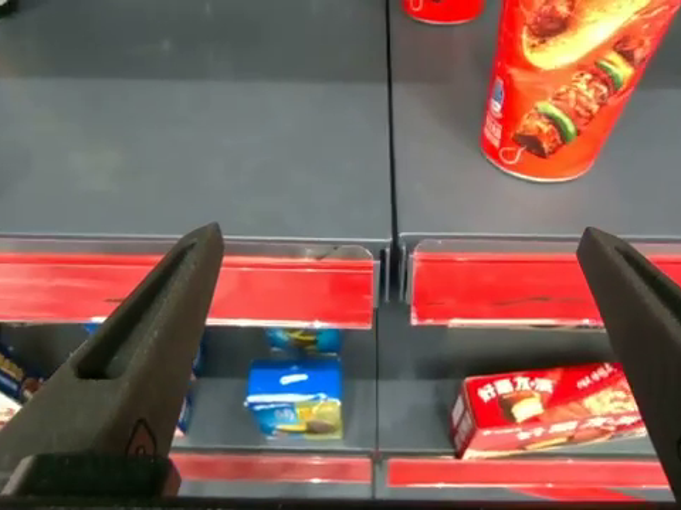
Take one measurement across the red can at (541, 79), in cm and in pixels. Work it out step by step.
Real span ≈ 6.3 cm
Endpoints: (492, 71), (631, 94)
Span in the image = √((631 − 492)² + (94 − 71)²) = 141 px
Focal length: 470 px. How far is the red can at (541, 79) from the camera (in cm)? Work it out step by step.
Distance = focal length × real span / span in the image = 470 × 6.3 / 141 = 21.0 cm
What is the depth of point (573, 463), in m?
0.512
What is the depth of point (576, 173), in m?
0.242
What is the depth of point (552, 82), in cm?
20.6
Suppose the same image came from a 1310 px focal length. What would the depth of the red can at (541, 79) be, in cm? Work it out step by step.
Distance = focal length × real span / span in the image = 1310 × 6.3 / 141 = 58.5 cm
